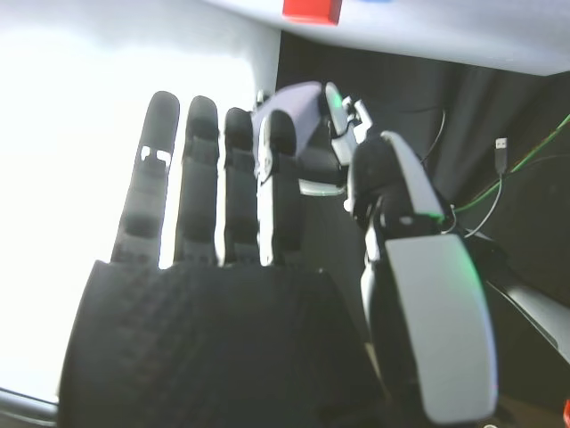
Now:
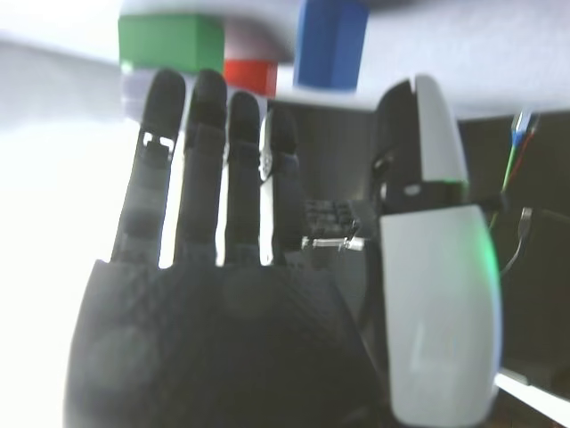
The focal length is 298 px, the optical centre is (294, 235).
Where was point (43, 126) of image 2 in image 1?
[139, 48]
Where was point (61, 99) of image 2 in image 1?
[155, 26]
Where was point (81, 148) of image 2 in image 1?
[166, 73]
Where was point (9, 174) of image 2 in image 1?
[111, 87]
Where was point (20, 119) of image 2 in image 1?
[122, 41]
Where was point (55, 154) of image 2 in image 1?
[146, 75]
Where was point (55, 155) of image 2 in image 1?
[146, 76]
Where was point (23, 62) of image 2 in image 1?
out of view
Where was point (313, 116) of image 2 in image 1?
[377, 68]
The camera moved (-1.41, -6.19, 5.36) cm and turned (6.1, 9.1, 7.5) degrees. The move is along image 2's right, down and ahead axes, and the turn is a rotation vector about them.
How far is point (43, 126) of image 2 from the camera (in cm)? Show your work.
Match in image 1: (139, 48)
Lens distortion: too large to triangulate
Depth by eye ≈ 38.8 cm
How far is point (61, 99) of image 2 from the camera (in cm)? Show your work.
Match in image 1: (155, 26)
Lens distortion: too large to triangulate
Depth by eye ≈ 39.9 cm
